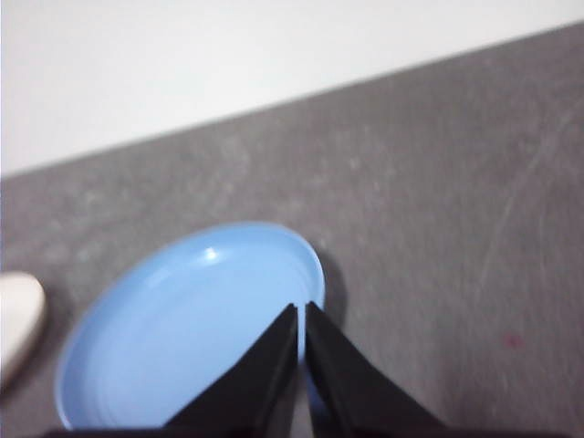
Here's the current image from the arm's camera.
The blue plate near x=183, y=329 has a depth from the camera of 31.5 centimeters.
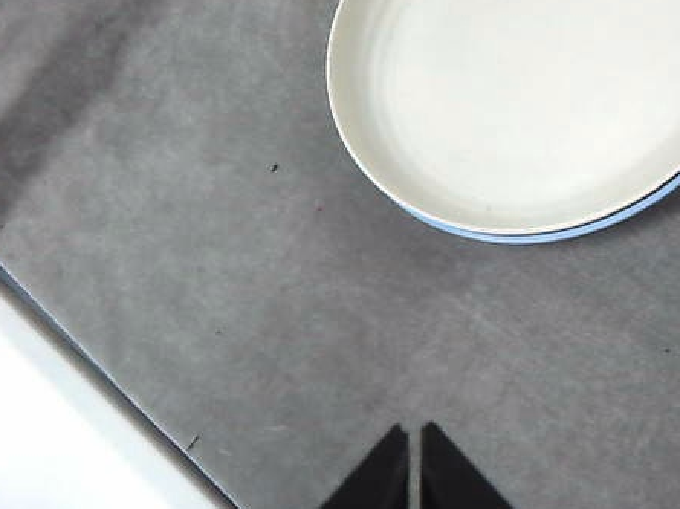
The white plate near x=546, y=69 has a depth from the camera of 34.1 centimeters.
